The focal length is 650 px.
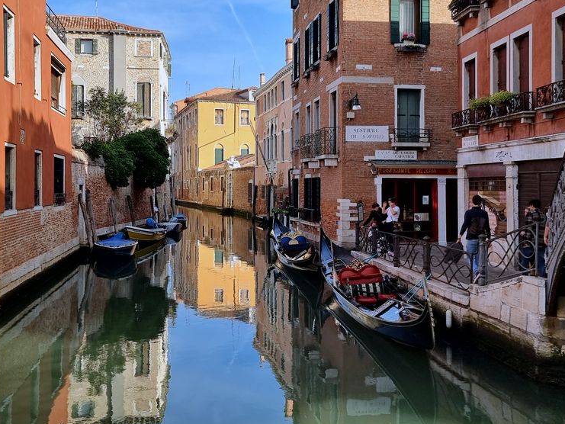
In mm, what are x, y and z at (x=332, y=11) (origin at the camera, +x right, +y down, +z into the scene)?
(1322, -5249, 17079)

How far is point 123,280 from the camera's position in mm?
15235

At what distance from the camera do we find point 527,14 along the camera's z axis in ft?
31.8

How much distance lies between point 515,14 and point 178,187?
5344cm

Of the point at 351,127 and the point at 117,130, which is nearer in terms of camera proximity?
the point at 351,127

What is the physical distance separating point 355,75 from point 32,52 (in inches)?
292

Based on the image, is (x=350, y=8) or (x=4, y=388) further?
(x=350, y=8)

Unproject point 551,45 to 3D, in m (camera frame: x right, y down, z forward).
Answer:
(3.74, -2.31, 9.02)

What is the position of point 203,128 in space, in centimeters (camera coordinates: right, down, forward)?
(-595, -627, 4889)

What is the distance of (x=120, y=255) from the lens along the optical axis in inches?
688

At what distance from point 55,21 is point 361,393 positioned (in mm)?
13558

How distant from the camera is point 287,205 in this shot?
78.7 feet

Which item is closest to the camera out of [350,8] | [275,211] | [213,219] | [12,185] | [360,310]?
[360,310]

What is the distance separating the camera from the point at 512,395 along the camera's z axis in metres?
6.70

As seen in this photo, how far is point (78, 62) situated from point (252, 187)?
1132 cm

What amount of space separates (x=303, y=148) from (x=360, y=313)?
1090 centimetres

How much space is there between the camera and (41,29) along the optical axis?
46.2 ft

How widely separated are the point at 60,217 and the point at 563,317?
12768 mm

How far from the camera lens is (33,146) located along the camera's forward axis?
13.1 metres

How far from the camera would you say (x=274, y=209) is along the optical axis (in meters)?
24.5

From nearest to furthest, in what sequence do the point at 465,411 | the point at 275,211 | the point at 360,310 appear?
1. the point at 465,411
2. the point at 360,310
3. the point at 275,211

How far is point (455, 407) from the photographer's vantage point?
21.8ft

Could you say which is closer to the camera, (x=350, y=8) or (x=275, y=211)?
(x=350, y=8)
